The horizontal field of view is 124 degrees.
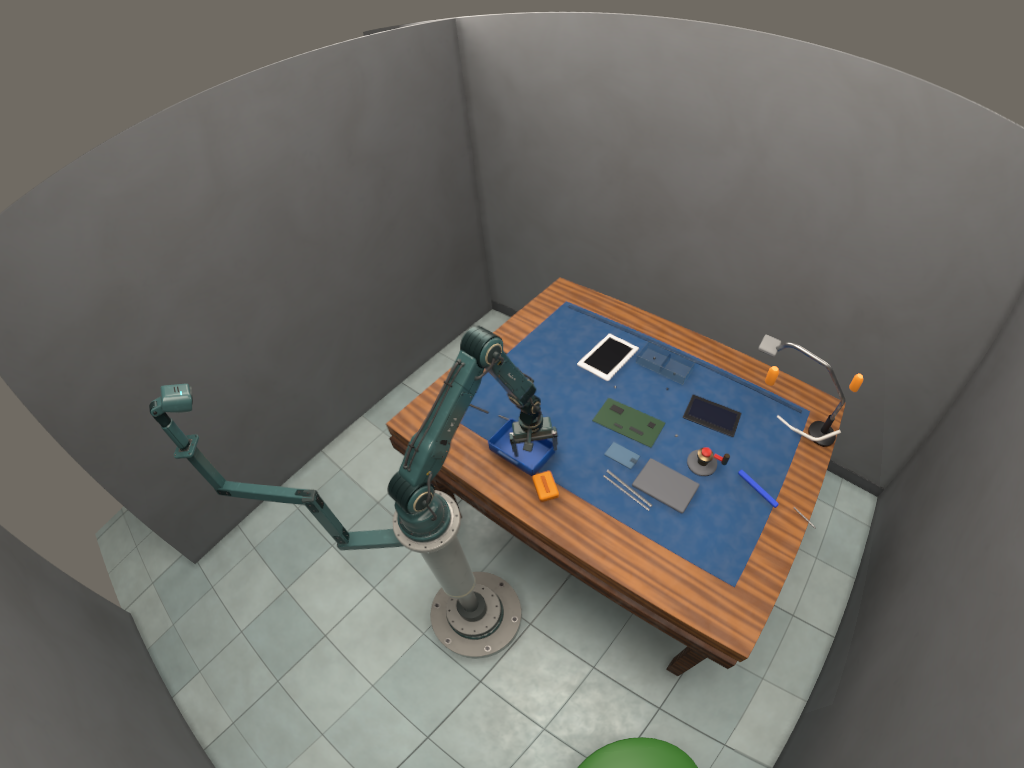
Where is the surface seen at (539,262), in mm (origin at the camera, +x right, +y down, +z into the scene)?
(157, -696, 2653)

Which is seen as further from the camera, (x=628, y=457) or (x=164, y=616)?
(x=164, y=616)

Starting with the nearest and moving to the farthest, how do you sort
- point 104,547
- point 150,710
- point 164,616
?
1. point 150,710
2. point 164,616
3. point 104,547

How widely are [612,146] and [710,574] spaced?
1728 millimetres

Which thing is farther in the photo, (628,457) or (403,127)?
(403,127)

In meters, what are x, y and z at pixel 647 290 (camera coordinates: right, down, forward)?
(0.676, -0.467, 2.272)

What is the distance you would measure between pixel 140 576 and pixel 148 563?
0.311ft

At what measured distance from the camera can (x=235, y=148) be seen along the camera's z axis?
1430mm

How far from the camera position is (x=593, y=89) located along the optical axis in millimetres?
1737

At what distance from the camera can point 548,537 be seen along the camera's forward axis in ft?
4.219

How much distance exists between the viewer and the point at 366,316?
2368 millimetres

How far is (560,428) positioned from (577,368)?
0.285m

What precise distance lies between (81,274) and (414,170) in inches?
63.14

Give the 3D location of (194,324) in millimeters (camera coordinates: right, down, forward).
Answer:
(-1283, -240, 1612)

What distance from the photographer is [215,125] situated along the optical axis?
4.327ft

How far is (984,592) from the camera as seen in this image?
2.245 feet

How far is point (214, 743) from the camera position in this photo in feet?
4.497

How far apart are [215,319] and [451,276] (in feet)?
4.680

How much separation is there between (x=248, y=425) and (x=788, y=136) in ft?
8.532

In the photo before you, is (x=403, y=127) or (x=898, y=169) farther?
(x=403, y=127)

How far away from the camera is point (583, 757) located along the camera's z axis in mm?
1377

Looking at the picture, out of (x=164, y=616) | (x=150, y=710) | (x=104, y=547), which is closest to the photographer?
(x=150, y=710)

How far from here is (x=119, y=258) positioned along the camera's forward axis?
1244 mm
